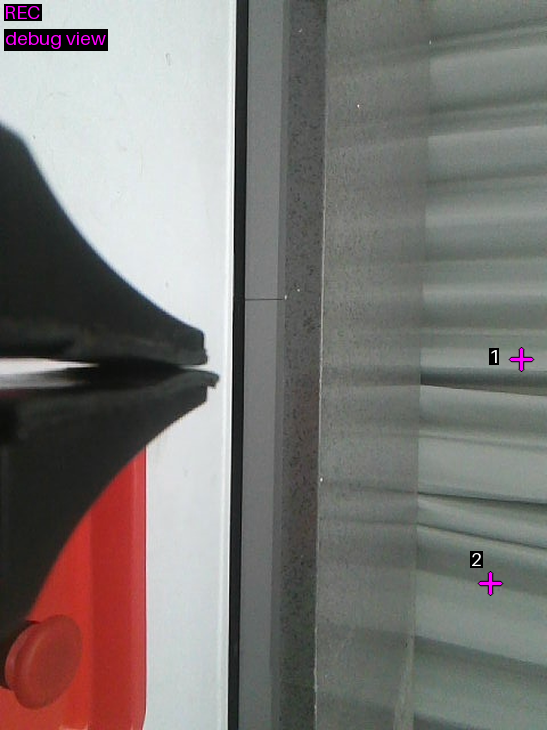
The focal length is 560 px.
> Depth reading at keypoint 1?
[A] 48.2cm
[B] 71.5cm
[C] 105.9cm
C
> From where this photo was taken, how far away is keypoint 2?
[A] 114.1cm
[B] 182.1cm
A
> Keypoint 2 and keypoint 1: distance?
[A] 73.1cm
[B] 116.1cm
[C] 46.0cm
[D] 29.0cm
C
